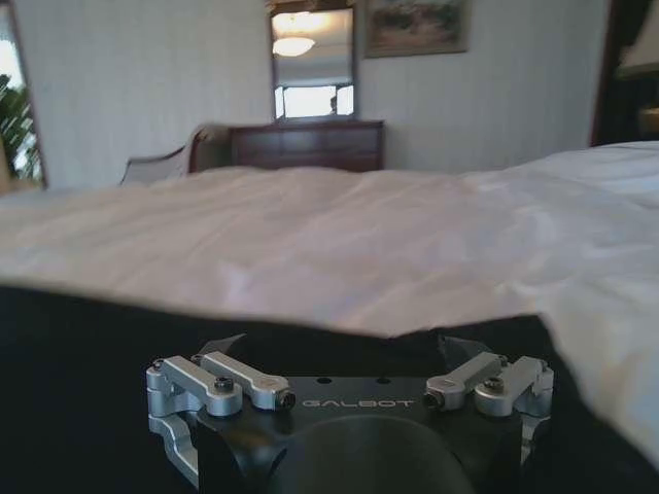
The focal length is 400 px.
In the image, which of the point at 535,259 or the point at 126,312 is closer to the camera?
the point at 126,312

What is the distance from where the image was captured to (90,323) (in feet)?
0.801

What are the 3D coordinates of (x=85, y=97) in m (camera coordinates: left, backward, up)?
(2.175, -3.622, 1.397)

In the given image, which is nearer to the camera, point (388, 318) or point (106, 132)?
point (388, 318)

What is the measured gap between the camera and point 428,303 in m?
0.292

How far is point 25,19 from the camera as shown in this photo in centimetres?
352.3

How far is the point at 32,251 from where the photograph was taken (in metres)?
0.424

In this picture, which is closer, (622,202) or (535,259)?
(535,259)

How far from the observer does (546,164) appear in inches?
46.85

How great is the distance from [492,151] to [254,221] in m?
3.160

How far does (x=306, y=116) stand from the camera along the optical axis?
3361mm

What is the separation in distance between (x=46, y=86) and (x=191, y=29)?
1504 millimetres

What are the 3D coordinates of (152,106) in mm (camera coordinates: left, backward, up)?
(1534, -3555, 1284)

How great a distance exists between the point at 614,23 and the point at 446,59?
3.659ft

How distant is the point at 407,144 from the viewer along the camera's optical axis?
10.887 feet

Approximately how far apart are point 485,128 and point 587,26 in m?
0.959

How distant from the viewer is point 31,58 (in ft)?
11.838
